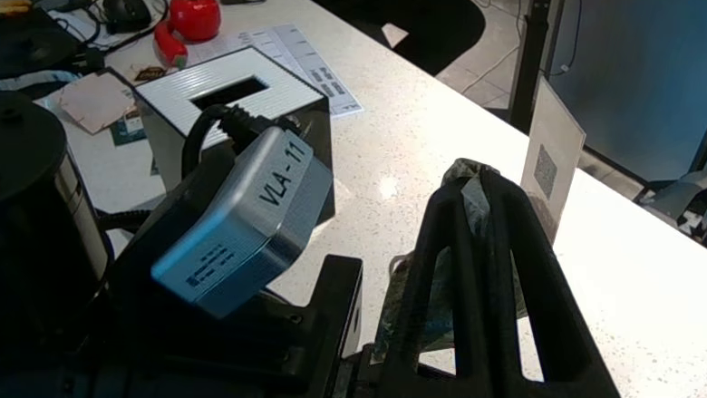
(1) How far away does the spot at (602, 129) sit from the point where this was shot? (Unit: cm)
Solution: 174.8
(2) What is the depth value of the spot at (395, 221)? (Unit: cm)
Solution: 66.0
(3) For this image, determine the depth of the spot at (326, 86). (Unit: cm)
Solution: 87.9
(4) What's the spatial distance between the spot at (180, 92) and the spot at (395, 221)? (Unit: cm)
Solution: 25.8
